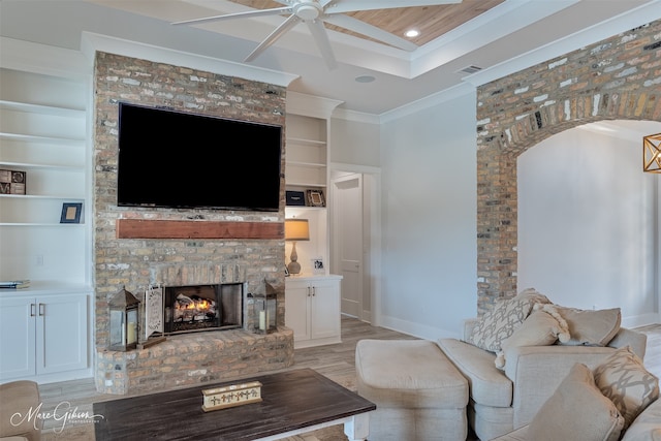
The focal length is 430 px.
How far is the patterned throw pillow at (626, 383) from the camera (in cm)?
160.8
